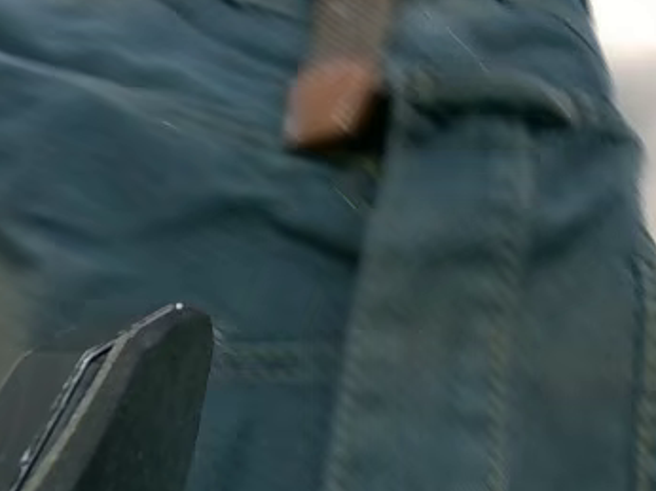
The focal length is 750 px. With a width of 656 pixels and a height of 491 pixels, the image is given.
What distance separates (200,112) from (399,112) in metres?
0.07

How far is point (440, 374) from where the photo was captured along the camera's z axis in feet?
0.61

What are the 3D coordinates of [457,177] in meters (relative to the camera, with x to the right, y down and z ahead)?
(0.038, -0.020, 0.218)

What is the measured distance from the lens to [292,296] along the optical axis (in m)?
0.21

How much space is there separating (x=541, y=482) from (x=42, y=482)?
0.435ft

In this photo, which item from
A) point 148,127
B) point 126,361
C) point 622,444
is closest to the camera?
point 126,361

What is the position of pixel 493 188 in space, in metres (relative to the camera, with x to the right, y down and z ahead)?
(0.048, -0.016, 0.214)

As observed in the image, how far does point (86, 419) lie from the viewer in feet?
0.22

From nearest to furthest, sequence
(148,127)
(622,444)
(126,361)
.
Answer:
1. (126,361)
2. (622,444)
3. (148,127)

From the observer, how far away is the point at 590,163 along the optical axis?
0.22 m

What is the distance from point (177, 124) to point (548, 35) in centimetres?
13.9

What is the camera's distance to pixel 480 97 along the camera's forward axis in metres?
0.23

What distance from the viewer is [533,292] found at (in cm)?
19.8

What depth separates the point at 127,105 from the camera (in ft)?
0.83

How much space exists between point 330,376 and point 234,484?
0.04m

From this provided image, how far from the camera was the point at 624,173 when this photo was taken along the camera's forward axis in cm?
22.2

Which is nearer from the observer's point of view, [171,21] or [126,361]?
[126,361]

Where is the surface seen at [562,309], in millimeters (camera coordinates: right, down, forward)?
(62, 17, 194)

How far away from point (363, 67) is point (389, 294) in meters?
0.09

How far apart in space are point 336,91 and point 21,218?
0.334 ft

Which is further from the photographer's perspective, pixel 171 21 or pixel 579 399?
pixel 171 21

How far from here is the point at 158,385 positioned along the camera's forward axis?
8.2cm
